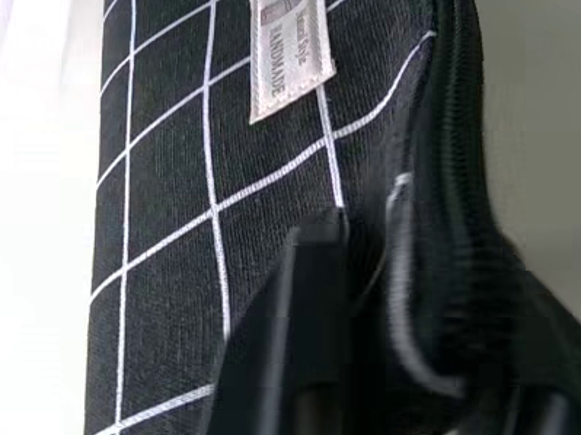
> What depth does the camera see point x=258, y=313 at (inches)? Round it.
That's 3 in.
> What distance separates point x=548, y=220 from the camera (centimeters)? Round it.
About 10 cm from the camera.
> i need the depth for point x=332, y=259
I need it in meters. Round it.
Roughly 0.08 m.
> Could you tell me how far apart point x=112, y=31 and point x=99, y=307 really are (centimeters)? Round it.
About 10 cm.
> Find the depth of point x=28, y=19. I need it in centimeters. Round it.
Estimated at 27 cm.
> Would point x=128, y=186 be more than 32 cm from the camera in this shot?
no
